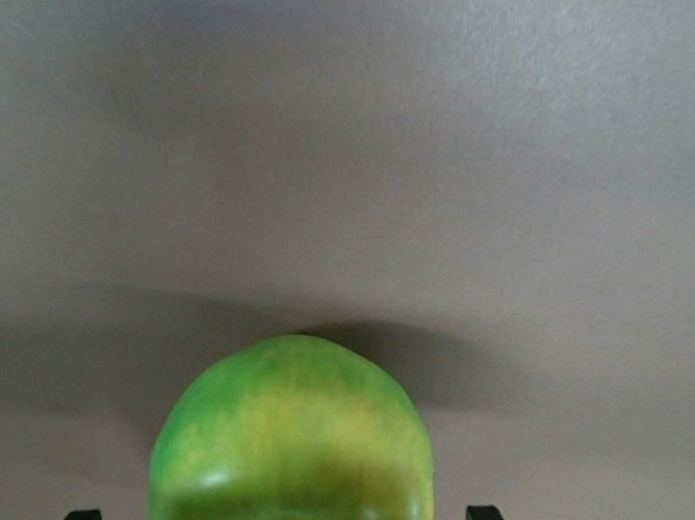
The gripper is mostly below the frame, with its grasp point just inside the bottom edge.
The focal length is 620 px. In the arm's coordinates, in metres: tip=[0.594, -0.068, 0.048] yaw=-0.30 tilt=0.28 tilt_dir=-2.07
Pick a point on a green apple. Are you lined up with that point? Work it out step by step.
Green apple: pixel (292, 503)
Spot straight below the gripper: (285, 519)
Gap right in the image ≈ 0.003 m
Gap up in the image ≈ 0.017 m
Image right, in the arm's axes = (cos(yaw), sin(yaw)) = (cos(-0.30), sin(-0.30)) = (0.955, -0.296)
Image up, in the arm's axes = (-sin(yaw), cos(yaw)) = (0.296, 0.955)
Move = gap right × image right + gap up × image up = 0.003 × (0.955, -0.296) + 0.017 × (0.296, 0.955) = (0.008, 0.015) m
Target = tip + move = (0.594, -0.068) + (0.008, 0.015) = (0.602, -0.053) m
Length of the move = √(0.008² + 0.015²) = 0.017 m
Lined up (within 0.02 m)? 0.017 < 0.02, so yes
